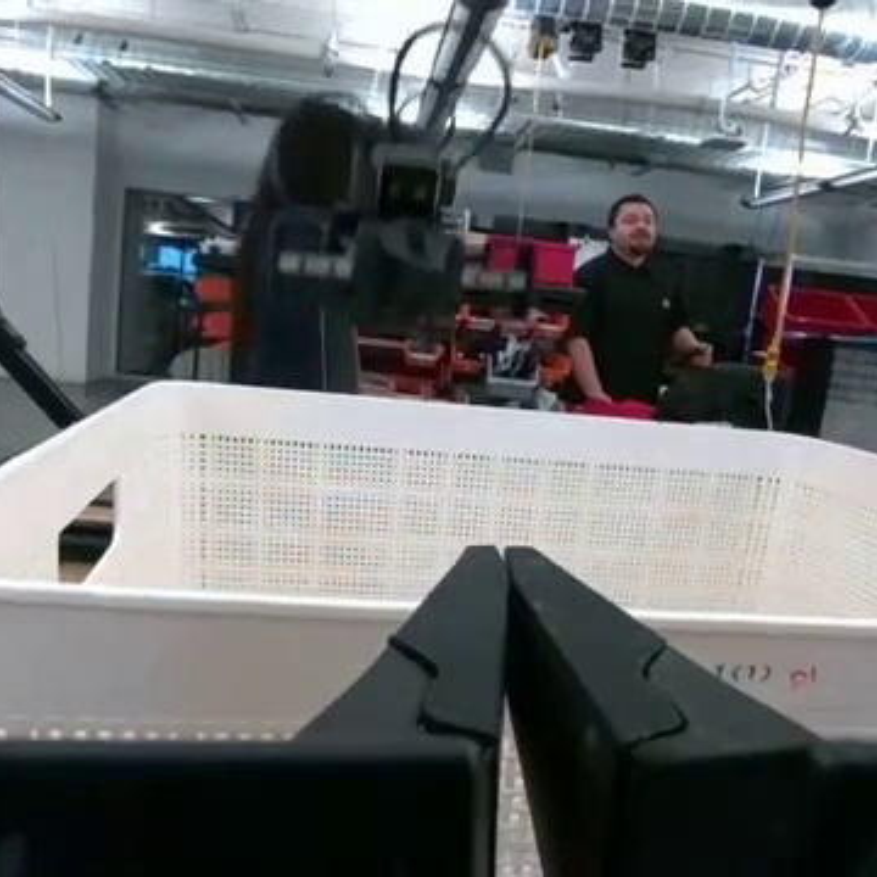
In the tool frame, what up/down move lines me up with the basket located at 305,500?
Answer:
The up/down offset of the basket located at 305,500 from the tool axis, in gripper coordinates, is 11.7 cm down.
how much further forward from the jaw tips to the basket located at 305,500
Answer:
The remaining forward travel before the fingers are even with the basket located at 305,500 is 27.6 cm.
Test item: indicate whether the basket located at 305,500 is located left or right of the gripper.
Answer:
To reach the basket located at 305,500, the hand has to go left.
